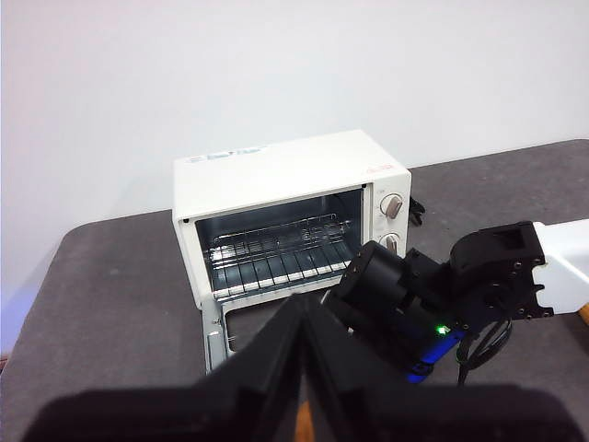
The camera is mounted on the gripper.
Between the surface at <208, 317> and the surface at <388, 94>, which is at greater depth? surface at <388, 94>
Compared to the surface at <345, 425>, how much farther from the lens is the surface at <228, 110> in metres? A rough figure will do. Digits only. 0.85
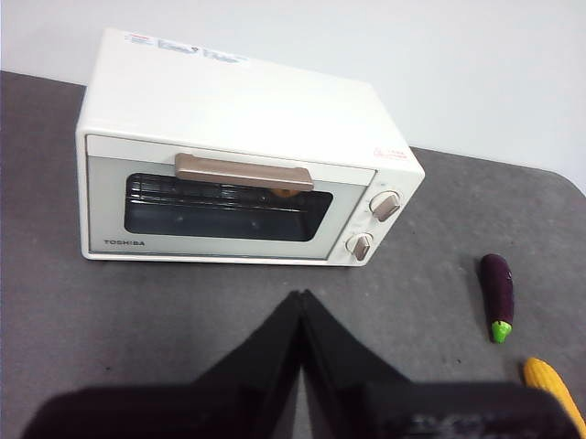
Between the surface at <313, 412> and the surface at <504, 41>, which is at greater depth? surface at <504, 41>
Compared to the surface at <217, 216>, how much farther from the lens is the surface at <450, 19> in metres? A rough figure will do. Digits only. 0.28
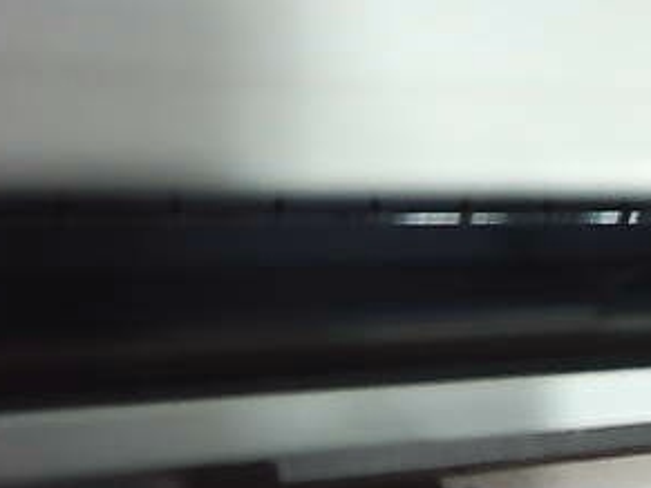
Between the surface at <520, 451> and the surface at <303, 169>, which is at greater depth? surface at <520, 451>
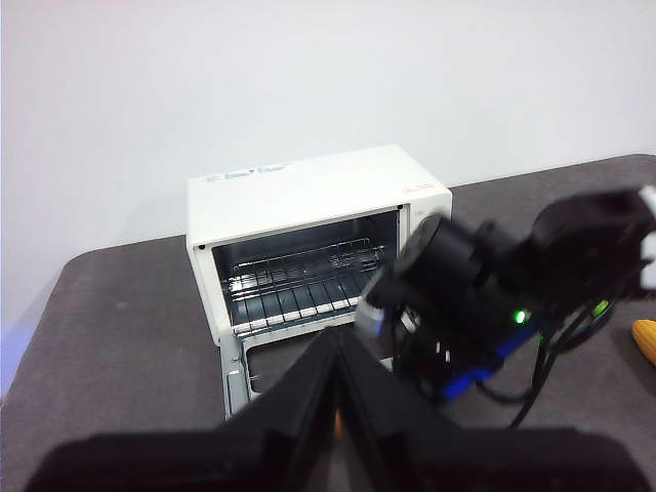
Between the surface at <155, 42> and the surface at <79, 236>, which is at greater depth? surface at <79, 236>
